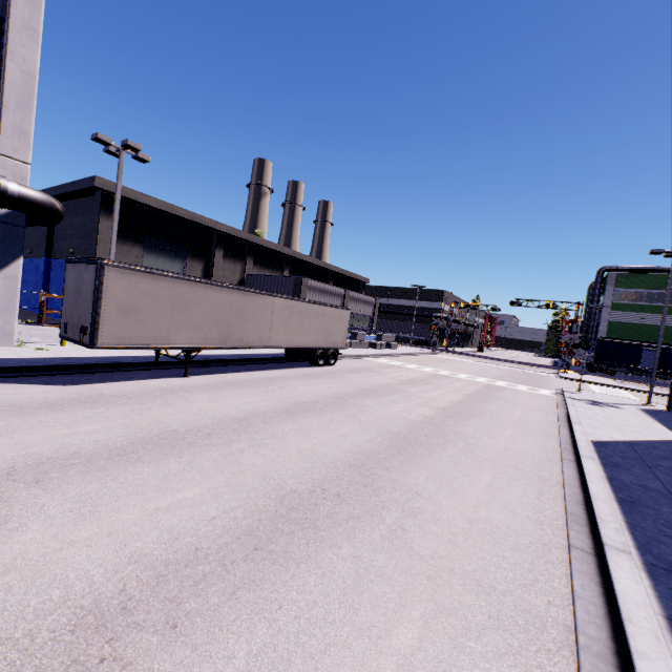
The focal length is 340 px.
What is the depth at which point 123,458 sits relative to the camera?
636cm

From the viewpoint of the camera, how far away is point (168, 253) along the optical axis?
2964 centimetres

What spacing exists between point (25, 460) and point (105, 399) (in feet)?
13.0

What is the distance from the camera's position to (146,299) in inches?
460

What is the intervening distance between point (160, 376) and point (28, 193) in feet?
27.8

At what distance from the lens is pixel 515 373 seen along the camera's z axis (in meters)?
35.3

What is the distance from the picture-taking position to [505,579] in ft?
14.7

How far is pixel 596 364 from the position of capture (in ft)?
150

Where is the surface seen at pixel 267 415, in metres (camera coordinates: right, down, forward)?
(-2.07, 2.39, 10.12)

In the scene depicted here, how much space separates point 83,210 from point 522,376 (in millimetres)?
41478

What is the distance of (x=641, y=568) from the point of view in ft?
15.3

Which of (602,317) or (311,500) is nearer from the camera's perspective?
(311,500)

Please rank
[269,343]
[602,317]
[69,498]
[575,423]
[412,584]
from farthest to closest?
1. [602,317]
2. [269,343]
3. [575,423]
4. [69,498]
5. [412,584]

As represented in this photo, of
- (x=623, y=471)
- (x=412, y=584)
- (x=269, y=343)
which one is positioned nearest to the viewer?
(x=412, y=584)

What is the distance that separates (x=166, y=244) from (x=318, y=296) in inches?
577

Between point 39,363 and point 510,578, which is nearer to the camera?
point 510,578

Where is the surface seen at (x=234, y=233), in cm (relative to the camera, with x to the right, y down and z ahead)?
(-1020, -1030, 3381)

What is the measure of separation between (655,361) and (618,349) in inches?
1125

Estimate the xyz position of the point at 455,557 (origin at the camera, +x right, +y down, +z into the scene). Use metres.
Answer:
(1.70, 3.15, 4.79)

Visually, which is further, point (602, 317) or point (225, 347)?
point (602, 317)

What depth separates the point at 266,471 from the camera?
656cm

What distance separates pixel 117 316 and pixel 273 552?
9757mm

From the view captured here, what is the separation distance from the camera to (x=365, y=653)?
3215 mm
